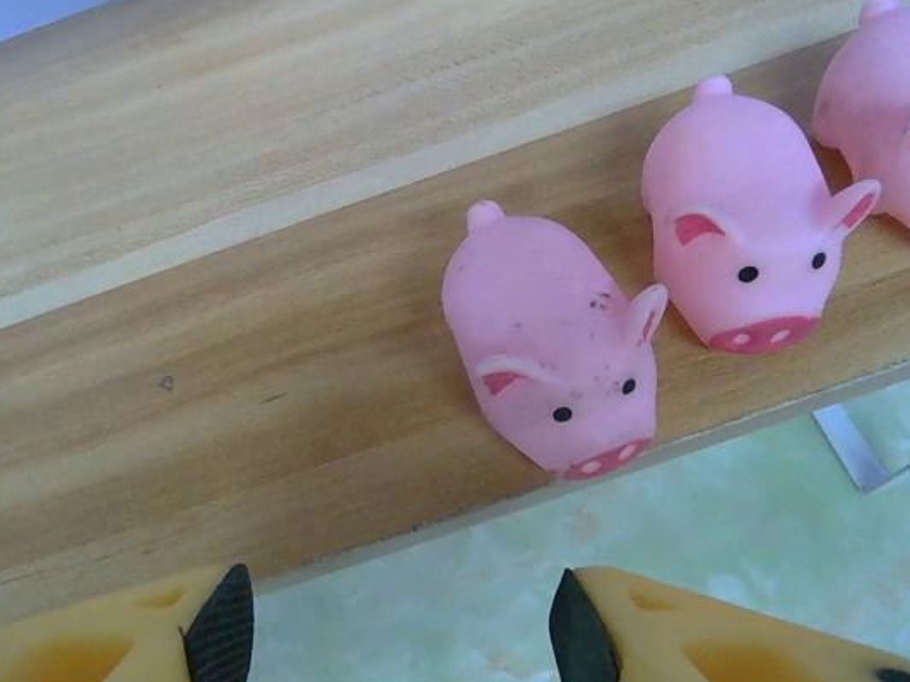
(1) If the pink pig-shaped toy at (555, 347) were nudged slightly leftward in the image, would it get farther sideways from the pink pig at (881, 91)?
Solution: yes
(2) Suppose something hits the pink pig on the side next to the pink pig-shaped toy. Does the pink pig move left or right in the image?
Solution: right
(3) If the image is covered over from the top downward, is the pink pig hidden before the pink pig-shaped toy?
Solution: yes
